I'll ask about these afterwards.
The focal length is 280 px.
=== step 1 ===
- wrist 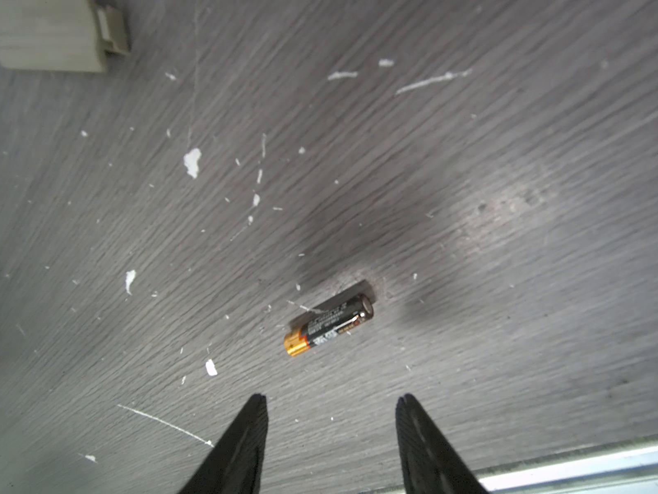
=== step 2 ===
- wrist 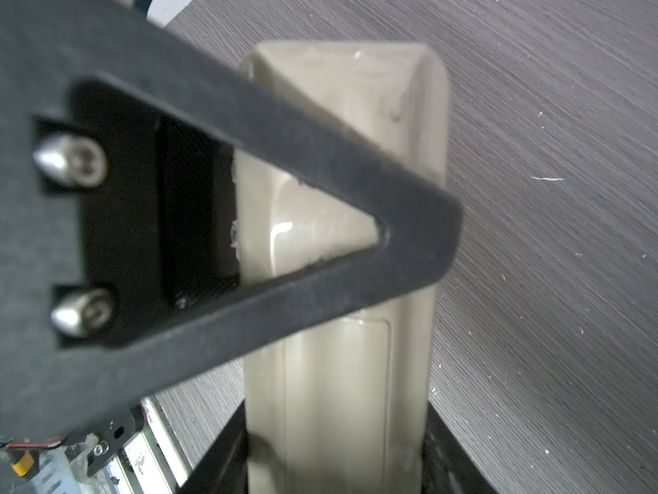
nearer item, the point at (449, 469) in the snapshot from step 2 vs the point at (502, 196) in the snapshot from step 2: the point at (449, 469) in the snapshot from step 2
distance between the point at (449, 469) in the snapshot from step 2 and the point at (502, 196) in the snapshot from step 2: 22.4 centimetres
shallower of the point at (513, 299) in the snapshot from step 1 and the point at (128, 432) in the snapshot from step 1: the point at (513, 299) in the snapshot from step 1
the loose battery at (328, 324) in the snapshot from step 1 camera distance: 11.9 centimetres
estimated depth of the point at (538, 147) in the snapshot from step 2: 23.2 centimetres
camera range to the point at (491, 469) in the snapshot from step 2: 19.3 centimetres
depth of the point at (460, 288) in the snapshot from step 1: 10.5 centimetres
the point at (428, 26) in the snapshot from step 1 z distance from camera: 7.8 centimetres
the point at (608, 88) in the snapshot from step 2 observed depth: 23.1 centimetres
